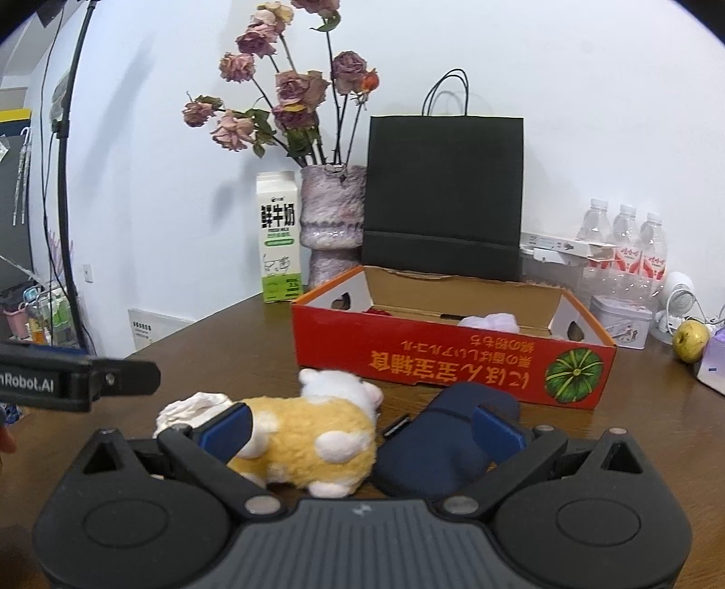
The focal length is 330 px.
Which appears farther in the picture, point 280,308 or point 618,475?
point 280,308

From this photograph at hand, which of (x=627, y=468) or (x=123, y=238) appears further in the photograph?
(x=123, y=238)

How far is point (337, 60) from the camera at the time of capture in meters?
0.383

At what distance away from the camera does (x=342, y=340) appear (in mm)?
332

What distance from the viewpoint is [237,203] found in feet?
2.438

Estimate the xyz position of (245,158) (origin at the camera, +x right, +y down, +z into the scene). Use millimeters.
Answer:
(-278, -402, 695)

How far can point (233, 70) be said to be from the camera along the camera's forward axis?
0.429 m

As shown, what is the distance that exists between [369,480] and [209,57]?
1.026 meters

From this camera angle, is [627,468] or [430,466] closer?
[627,468]

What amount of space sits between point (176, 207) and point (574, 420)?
3.325ft

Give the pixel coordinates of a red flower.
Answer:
(379, 311)

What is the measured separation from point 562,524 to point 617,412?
1.055 ft

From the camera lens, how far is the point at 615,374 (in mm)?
339

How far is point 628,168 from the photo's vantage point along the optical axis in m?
0.423

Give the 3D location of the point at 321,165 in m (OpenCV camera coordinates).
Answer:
(-0.068, -0.269, 0.511)

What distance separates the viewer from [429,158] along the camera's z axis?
18.38 inches

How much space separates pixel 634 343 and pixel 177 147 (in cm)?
114.8

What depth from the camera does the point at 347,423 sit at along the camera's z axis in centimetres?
18.4
